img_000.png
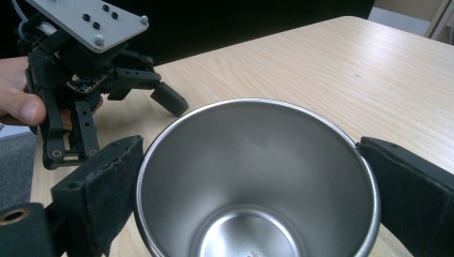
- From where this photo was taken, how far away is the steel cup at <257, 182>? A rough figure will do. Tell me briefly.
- About 11cm.
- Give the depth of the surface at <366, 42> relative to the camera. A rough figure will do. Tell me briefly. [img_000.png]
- 40cm from the camera.
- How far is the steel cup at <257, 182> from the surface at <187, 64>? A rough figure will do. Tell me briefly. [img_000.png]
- Around 29cm, point to point.
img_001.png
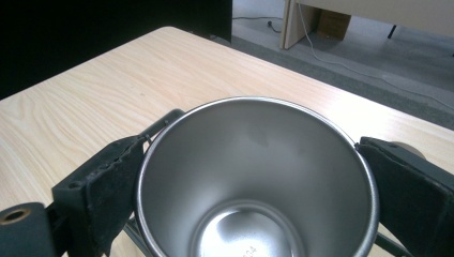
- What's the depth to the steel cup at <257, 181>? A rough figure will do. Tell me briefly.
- Roughly 12cm.
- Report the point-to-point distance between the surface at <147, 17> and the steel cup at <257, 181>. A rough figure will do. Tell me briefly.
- Roughly 107cm.
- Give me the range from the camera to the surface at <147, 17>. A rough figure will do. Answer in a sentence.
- The depth is 99cm.
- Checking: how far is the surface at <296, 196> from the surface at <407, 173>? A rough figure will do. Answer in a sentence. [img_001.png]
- The distance is about 5cm.
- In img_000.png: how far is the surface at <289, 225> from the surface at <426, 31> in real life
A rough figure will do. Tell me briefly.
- About 173cm, straight-line.
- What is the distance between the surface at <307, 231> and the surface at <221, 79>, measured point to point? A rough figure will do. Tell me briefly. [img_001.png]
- About 34cm apart.
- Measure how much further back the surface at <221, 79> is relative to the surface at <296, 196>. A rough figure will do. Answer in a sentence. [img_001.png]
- The gap is 30cm.
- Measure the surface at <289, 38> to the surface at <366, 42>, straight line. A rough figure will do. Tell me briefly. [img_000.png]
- Just about 13cm.
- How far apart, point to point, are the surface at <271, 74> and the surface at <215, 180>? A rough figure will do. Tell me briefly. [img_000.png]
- About 25cm apart.
